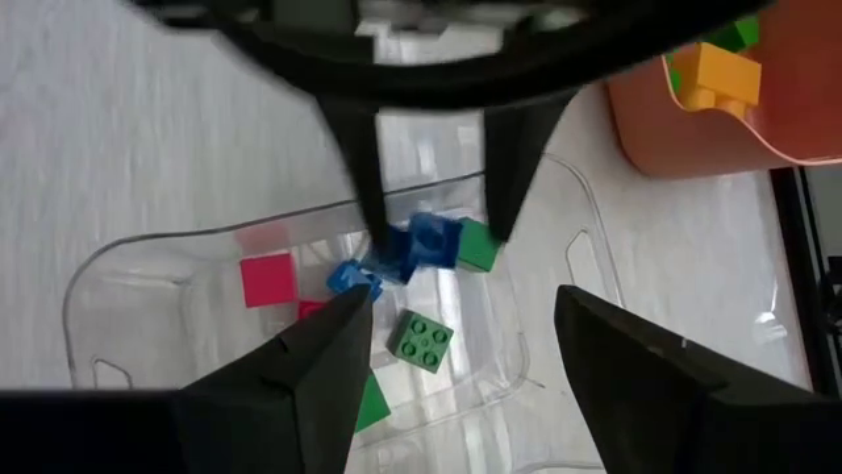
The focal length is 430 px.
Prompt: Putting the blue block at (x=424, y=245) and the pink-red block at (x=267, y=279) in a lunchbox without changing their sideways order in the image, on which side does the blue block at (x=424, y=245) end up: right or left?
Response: Right

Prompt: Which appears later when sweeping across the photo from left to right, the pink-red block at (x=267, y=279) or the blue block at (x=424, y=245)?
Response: The blue block

